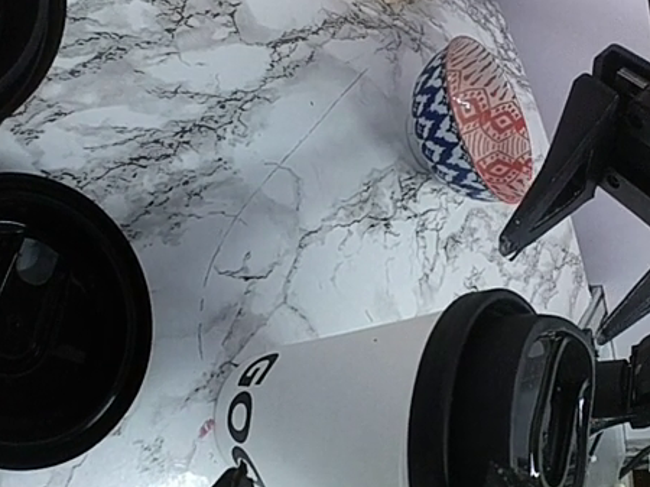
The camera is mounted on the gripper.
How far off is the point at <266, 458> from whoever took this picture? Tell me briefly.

6.2 inches.

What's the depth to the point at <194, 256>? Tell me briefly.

About 7.8 inches.

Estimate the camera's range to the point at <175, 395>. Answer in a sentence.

The camera is 7.1 inches from the point at <175, 395>.

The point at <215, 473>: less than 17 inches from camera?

yes

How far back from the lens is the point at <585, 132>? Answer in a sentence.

Its depth is about 6.6 inches.

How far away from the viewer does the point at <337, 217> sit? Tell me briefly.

Approximately 10.3 inches.

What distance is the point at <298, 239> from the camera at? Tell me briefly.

9.4 inches, roughly.

